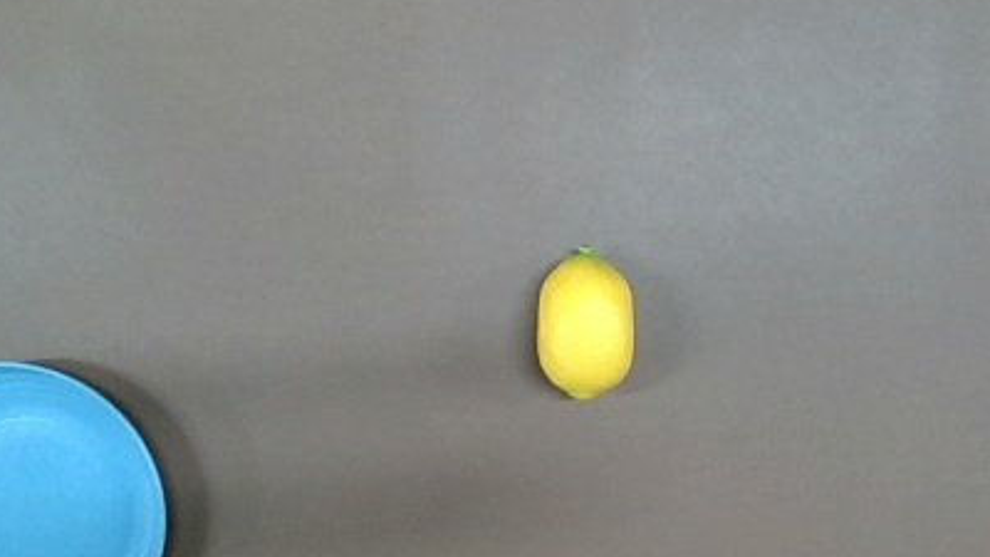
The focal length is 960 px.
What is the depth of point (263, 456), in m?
0.620
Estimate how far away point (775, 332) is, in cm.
61.1
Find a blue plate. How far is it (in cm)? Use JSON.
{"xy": [11, 503], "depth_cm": 61.7}
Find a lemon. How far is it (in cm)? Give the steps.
Location: (587, 300)
Opposite edges: (585, 248), (585, 397)
Size in pixels = 397 - 248 = 149 px
Real size ≈ 8.8 cm
Depth = focal length · real size / size in pixels = 960 · 8.8 / 149 = 56.7 cm
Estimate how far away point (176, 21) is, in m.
0.591
